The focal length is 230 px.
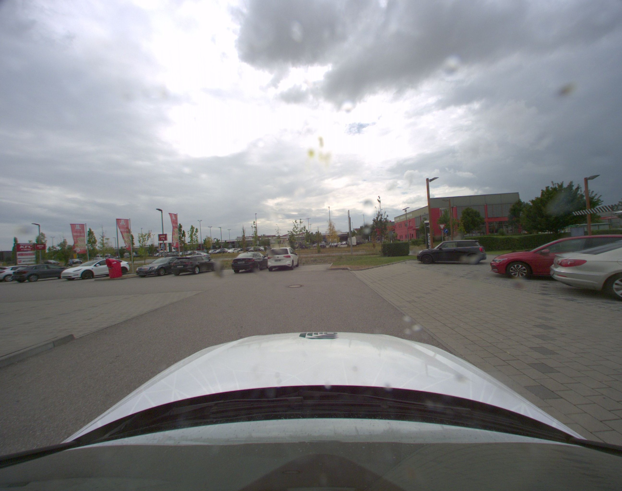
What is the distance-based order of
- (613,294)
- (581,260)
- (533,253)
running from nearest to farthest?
1. (613,294)
2. (581,260)
3. (533,253)

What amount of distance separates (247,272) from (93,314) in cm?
1088

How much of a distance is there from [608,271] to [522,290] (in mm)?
1656

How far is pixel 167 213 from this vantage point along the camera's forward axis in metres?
26.6

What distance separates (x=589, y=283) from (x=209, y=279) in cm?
1482

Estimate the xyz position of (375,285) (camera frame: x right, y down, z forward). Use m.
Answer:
(2.22, 1.48, 8.53)

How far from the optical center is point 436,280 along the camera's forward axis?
8.88 metres

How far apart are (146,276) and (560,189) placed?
39.9 metres

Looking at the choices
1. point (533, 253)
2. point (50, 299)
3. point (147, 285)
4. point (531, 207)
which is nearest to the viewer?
point (533, 253)

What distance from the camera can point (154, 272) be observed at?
17.6 metres

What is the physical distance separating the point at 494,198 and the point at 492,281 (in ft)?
223

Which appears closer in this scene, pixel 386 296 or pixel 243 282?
pixel 386 296

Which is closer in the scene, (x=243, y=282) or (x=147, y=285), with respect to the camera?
(x=243, y=282)

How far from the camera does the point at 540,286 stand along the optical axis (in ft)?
22.5

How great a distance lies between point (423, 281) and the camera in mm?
8801

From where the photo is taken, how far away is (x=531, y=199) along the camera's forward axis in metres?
25.5

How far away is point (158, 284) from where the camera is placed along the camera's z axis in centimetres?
1216

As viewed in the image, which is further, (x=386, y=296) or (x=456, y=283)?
(x=456, y=283)

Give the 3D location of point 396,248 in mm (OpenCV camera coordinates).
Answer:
(8225, 407, 23561)

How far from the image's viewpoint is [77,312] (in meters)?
6.29

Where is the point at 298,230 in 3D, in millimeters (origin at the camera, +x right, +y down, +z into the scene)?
(-1747, -1356, 24541)

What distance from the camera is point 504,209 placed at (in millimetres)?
60540

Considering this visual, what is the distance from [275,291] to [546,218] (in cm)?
2928
